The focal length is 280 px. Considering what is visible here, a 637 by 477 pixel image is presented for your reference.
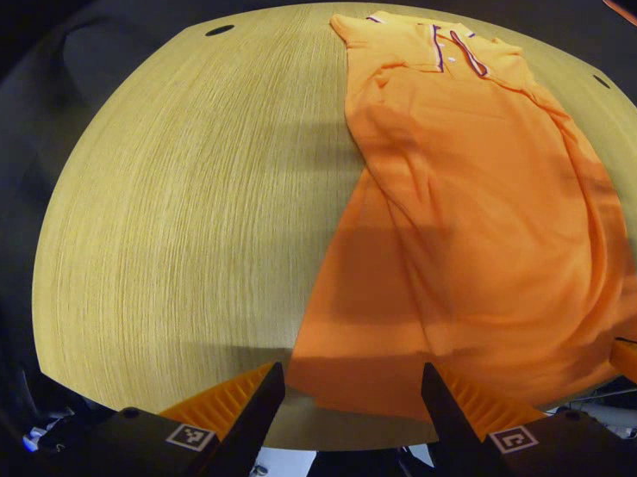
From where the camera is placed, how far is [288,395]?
0.16 m

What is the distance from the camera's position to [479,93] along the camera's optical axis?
0.740 ft

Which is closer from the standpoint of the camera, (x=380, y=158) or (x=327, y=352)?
(x=327, y=352)

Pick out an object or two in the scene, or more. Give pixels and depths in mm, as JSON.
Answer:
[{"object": "orange polo shirt", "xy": [483, 226], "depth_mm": 176}]

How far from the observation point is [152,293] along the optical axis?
19.1cm

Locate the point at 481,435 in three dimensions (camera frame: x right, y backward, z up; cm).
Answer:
(5.5, -6.0, -7.9)

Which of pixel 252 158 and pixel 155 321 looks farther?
pixel 252 158

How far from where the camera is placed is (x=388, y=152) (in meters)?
0.20

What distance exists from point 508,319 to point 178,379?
0.824ft

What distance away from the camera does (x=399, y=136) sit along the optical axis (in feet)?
0.69

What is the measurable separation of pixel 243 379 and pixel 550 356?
0.22 metres

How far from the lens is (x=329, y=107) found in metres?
0.23

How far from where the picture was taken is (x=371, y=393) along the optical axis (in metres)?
0.15

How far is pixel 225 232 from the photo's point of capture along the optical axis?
202mm

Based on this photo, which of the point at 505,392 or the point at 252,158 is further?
the point at 252,158

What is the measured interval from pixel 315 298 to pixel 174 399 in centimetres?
15.2

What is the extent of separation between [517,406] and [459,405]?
0.03 metres

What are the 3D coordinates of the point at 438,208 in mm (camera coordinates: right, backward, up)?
(85, -184, 26)
